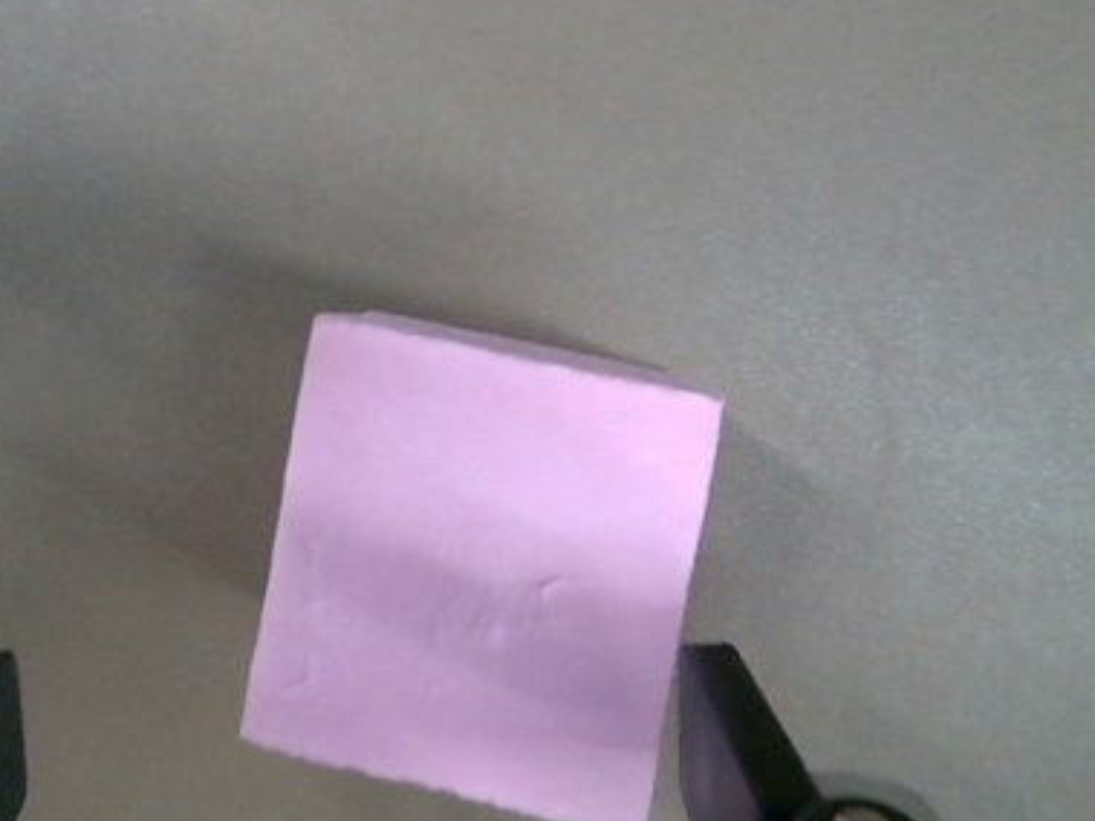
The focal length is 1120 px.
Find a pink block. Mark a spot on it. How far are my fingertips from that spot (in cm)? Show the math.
Where the fingertips would meet: pixel (352, 660), depth ≈ 16.4 cm
Pink block: pixel (492, 495), depth ≈ 15.9 cm
Forward = object depth - fingertip depth = 15.9 - 16.4 = -0.5 cm
Right of the fingertips ≈ 2.0 cm
Down from the fingertips ≈ -2.5 cm
Straight-line distance = sqrt(forward^2 + right^2 + down^2) = sqrt((-0.5)^2 + 2.0^2 + (-2.5)^2) = 3.2 cm
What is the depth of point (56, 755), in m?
0.22
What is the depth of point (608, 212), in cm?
21.4
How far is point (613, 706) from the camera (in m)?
0.16
